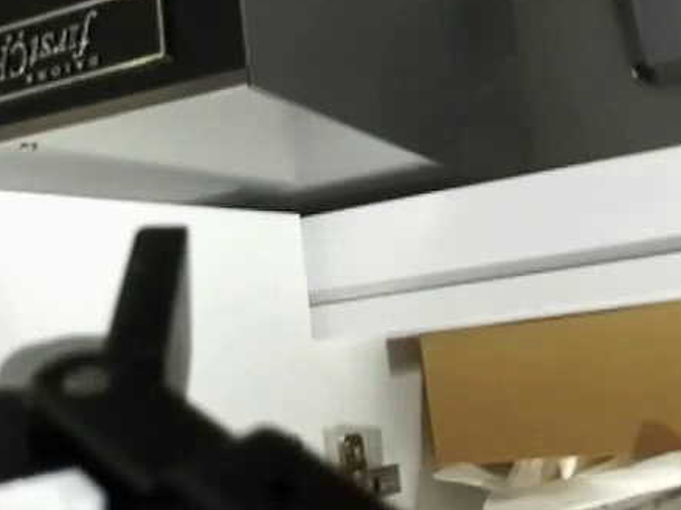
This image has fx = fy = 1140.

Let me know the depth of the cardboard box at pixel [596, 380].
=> Approximately 62.2 cm
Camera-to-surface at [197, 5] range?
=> Approximately 42.5 cm
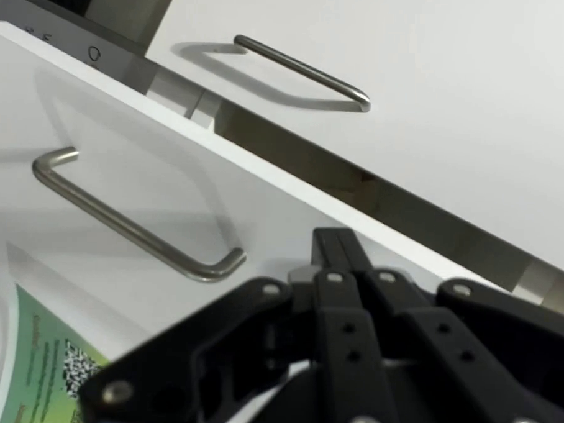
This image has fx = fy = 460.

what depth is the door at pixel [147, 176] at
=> Approximately 19.6 cm
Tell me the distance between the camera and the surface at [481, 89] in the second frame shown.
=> Approximately 29.8 cm
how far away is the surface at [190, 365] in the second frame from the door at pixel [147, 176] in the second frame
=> Approximately 12.1 cm
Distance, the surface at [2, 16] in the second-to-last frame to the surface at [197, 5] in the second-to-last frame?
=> Approximately 8.8 cm
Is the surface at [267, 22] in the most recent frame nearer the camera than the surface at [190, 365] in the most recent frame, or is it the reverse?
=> The surface at [190, 365] in the most recent frame
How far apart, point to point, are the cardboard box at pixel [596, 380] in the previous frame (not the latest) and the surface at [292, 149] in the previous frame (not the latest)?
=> Approximately 21.8 cm
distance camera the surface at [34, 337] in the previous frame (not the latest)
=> Approximately 48.2 cm
